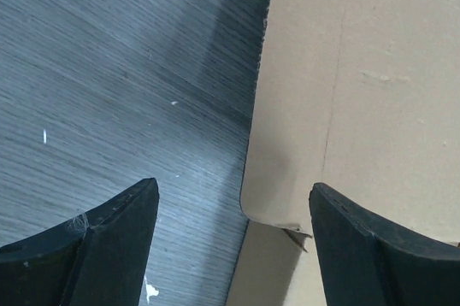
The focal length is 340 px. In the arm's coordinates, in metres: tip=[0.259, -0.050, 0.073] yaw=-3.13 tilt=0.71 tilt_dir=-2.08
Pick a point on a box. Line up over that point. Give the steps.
Box: at (382, 105)
Where the gripper would land: (191, 147)
Gap right in the picture ≈ 0.102 m
Gap up in the picture ≈ 0.027 m
Picture right, in the arm's axes = (cos(yaw), sin(yaw)) = (cos(-3.13), sin(-3.13)) = (-1.000, -0.012)
Picture up, in the arm's axes = (-sin(yaw), cos(yaw)) = (0.012, -1.000)
Move = gap right · picture right + gap up · picture up = 0.102 · (-1.000, -0.012) + 0.027 · (0.012, -1.000) = (-0.102, -0.028) m
Goal = tip + move = (0.259, -0.050) + (-0.102, -0.028) = (0.157, -0.078) m
Length of the move = √((-0.102)² + (-0.028)²) = 0.106 m
Already lined up (within 0.02 m)? 0.106 ≥ 0.02, so no
